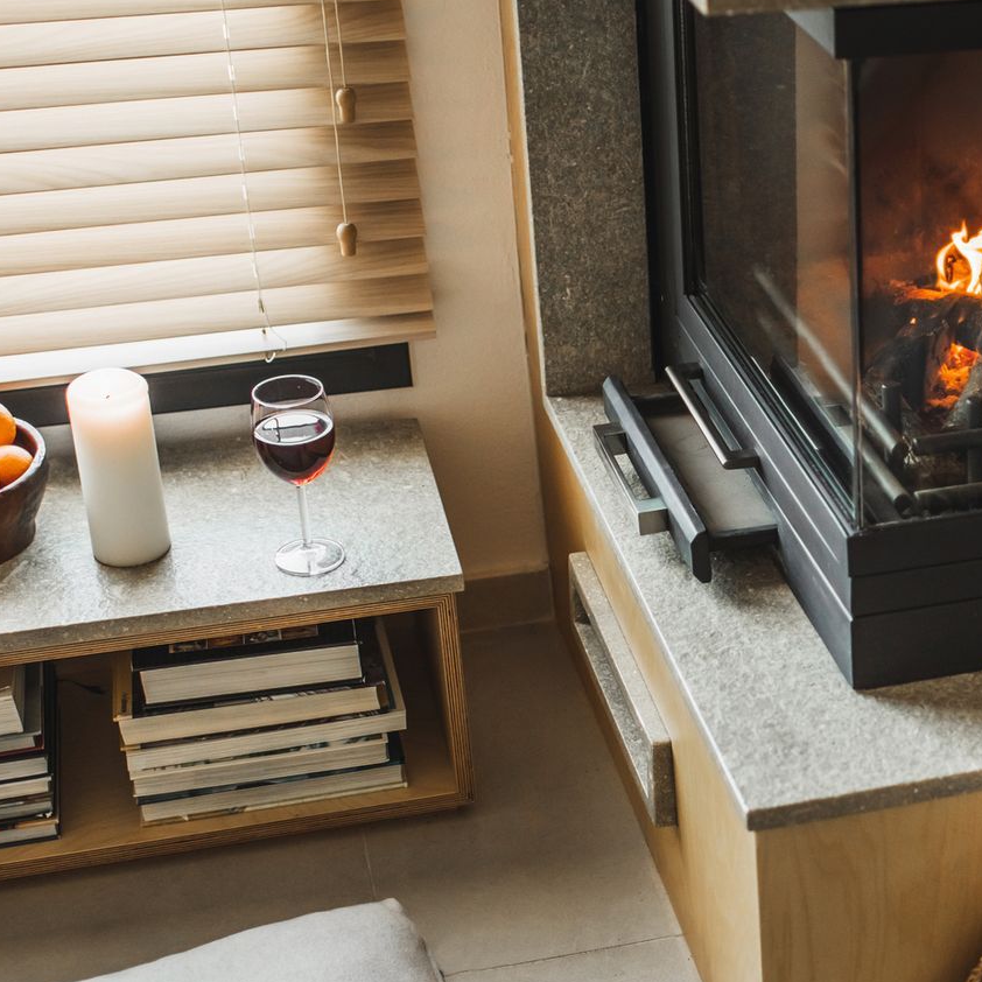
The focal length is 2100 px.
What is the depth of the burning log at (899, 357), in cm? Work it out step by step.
Edges: (937, 319), (906, 404)
Real size ≈ 8.8 cm
Apparent size = √((937 - 906)² + (404 - 319)²) = 90 px
Distance = focal length × real size / apparent size = 2100 × 8.8 / 90 = 205.3 cm
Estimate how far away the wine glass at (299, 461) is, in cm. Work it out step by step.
Edges: (289, 373), (305, 576)
Real size ≈ 22.9 cm
Apparent size = √((305 - 289)² + (576 - 373)²) = 204 px
Distance = focal length × real size / apparent size = 2100 × 22.9 / 204 = 235.7 cm
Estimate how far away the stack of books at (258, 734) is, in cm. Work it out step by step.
Edges: (121, 742), (404, 701)
Real size ≈ 33.5 cm
Apparent size = √((404 - 121)² + (742 - 701)²) = 286 px
Distance = focal length × real size / apparent size = 2100 × 33.5 / 286 = 246.0 cm
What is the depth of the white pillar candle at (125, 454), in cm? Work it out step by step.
Edges: (102, 368), (134, 566)
Real size ≈ 23.0 cm
Apparent size = √((134 - 102)² + (566 - 368)²) = 201 px
Distance = focal length × real size / apparent size = 2100 × 23.0 / 201 = 240.3 cm
